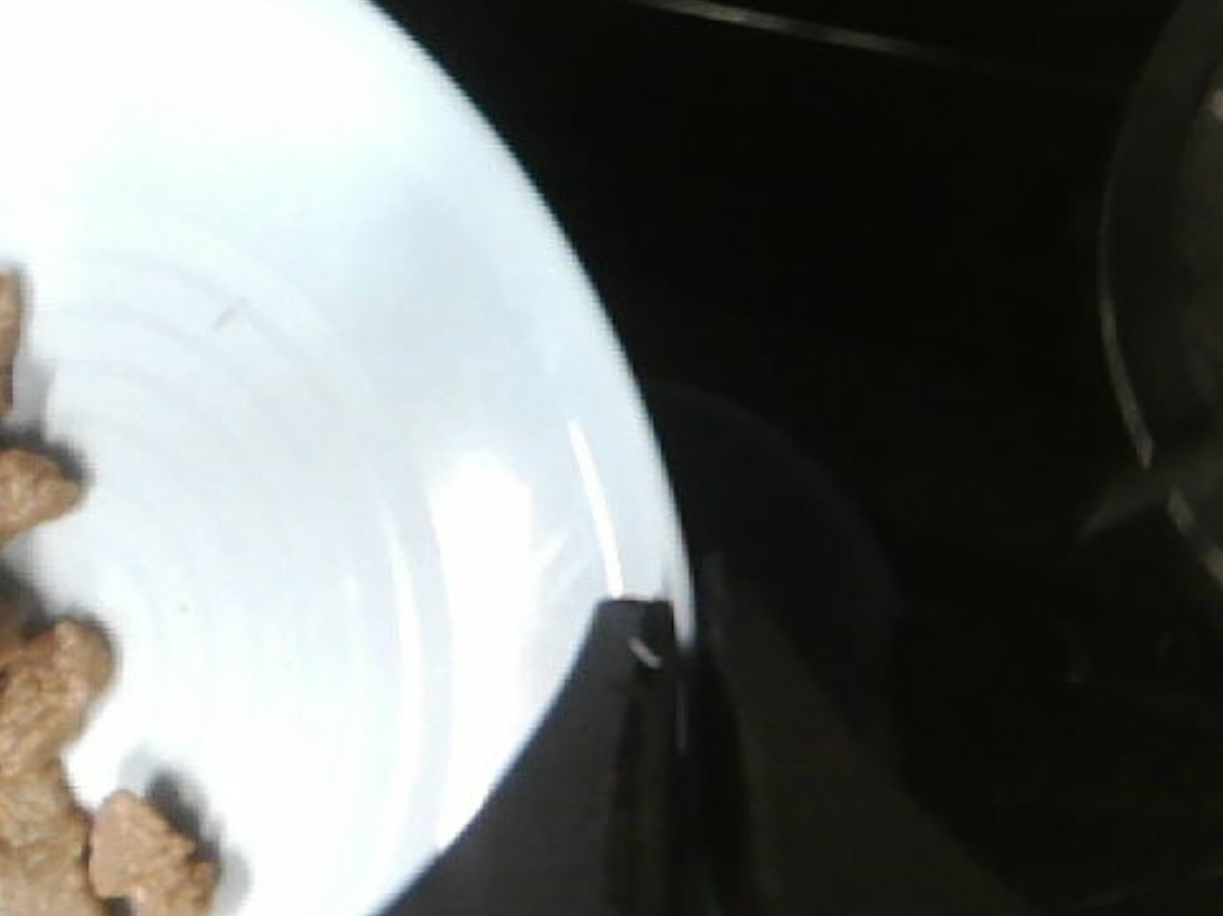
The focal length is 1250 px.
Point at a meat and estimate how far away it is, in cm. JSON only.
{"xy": [151, 866], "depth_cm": 14.8}
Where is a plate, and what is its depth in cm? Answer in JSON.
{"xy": [326, 370], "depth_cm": 14.5}
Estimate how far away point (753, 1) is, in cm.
27.2
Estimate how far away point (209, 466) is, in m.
0.15
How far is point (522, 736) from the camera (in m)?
0.13
